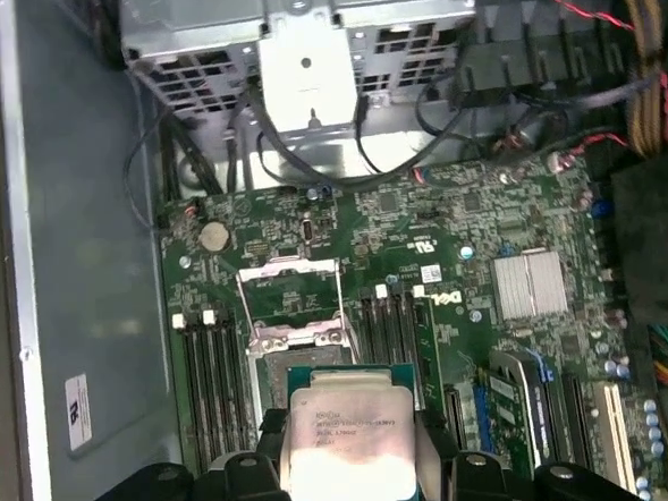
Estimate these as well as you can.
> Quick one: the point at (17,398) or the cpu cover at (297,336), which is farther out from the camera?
The cpu cover at (297,336) is farther.
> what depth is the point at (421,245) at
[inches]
12.3 in.
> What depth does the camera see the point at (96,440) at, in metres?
I'd estimate 0.209 m.
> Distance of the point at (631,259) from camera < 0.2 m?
no
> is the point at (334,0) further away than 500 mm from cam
no
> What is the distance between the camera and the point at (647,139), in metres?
I'd estimate 0.259 m.
